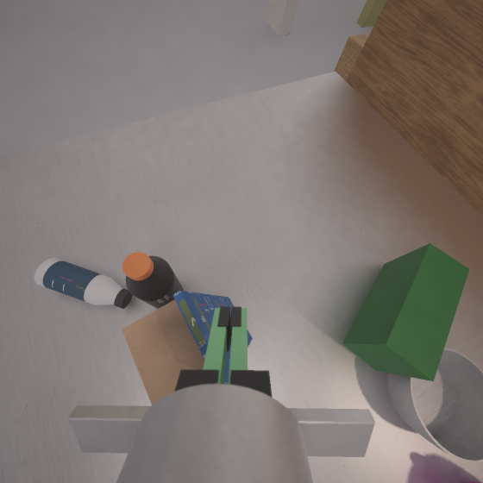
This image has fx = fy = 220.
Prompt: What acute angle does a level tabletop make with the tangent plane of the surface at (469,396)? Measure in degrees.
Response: 78

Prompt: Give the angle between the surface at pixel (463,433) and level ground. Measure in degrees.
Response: 78

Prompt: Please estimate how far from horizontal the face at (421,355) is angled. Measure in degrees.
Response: 0

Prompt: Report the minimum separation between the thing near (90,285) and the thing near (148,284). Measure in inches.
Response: 0.9

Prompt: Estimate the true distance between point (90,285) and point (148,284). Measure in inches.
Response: 6.0

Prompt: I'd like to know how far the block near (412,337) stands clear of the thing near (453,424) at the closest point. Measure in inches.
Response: 0.3

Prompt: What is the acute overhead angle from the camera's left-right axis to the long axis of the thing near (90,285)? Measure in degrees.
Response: 18

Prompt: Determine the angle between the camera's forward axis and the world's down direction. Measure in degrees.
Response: 24

